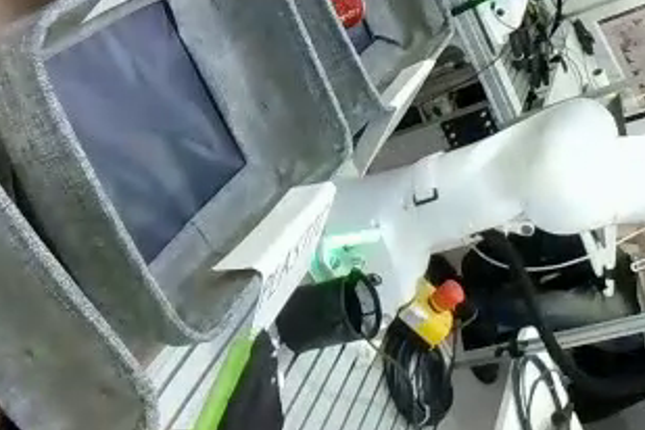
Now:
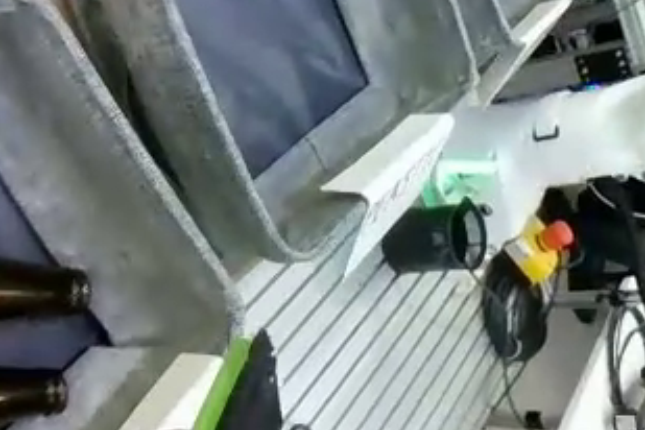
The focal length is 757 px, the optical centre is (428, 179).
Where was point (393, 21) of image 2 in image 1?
[264, 99]
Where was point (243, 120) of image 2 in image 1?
[127, 209]
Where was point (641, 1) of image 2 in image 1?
[499, 60]
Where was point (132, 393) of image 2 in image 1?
out of view
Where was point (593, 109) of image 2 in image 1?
[469, 165]
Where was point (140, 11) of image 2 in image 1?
[20, 103]
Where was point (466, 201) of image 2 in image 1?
[355, 272]
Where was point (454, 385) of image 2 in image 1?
out of view
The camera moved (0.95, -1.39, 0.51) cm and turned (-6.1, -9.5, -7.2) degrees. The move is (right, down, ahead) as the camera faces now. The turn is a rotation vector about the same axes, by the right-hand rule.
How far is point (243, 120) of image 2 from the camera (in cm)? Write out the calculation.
Match in image 1: (127, 209)
Lens distortion: too large to triangulate
Depth by eye ≈ 53.3 cm
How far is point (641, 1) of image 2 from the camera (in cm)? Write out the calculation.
Match in image 1: (499, 60)
Lens distortion: too large to triangulate
Depth by eye ≈ 192.0 cm
